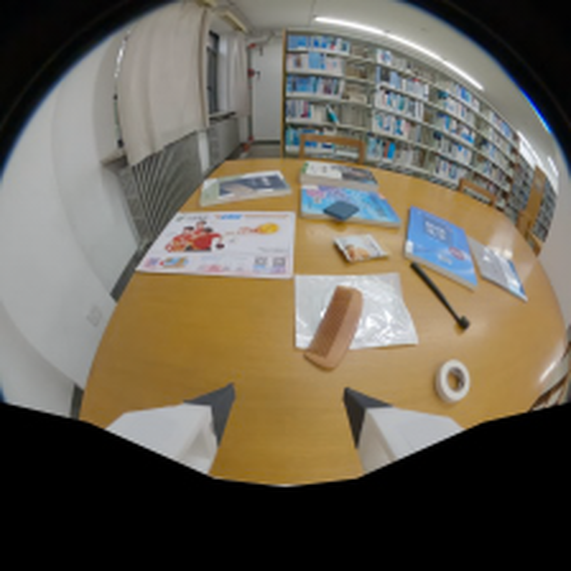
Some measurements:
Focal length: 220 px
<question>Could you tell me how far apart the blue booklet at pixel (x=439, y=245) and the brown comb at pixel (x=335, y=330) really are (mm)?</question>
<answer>Roughly 371 mm in a straight line.</answer>
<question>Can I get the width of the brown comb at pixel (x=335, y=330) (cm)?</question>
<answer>It measures about 4.6 cm.</answer>
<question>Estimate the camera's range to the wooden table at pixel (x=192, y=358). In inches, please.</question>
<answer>I'd say 10.5 in.</answer>
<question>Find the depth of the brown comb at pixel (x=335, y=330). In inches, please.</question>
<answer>It's about 11.6 in away.</answer>
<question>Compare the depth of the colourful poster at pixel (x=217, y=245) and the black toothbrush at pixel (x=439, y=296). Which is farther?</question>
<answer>That would be the colourful poster.</answer>
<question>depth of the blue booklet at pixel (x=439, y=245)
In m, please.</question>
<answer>0.437 m.</answer>
